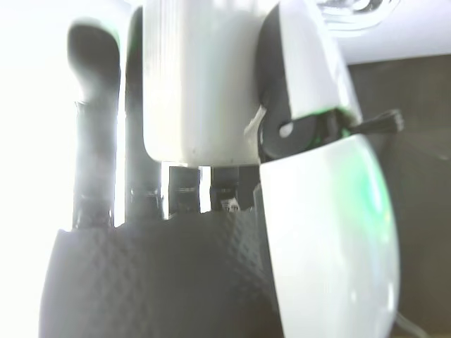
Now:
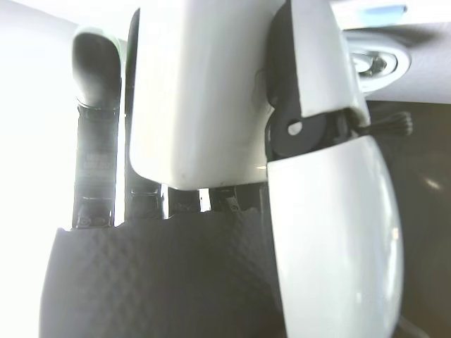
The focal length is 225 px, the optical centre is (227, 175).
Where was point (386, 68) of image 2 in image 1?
[383, 1]
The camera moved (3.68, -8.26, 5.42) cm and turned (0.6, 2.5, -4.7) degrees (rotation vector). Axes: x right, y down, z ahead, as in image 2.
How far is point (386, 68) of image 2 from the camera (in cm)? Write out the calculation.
Same point in image 1: (383, 1)
Lens distortion: too large to triangulate
Depth by eye ≈ 19.4 cm
